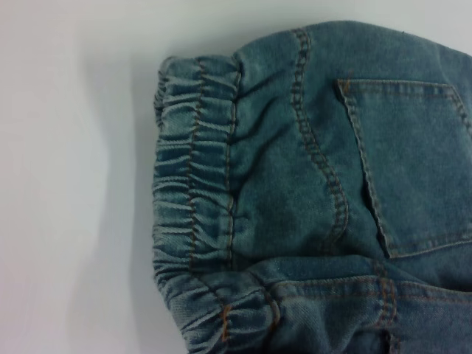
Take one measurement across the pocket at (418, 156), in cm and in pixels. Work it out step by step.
Physical span ≈ 11.5 cm
Endpoints: (398, 81), (443, 246)
Apparent span = √((443 - 398)² + (246 - 81)²) = 171 px
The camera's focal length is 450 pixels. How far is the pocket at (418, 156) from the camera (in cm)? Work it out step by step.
Depth = focal length × physical span / apparent span = 450 × 11.5 / 171 = 30.3 cm
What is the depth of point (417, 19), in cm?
36.0
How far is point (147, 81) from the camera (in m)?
0.235
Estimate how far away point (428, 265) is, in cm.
28.9
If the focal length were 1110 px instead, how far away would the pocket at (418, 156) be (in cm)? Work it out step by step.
Depth = focal length × physical span / apparent span = 1110 × 11.5 / 171 = 74.6 cm
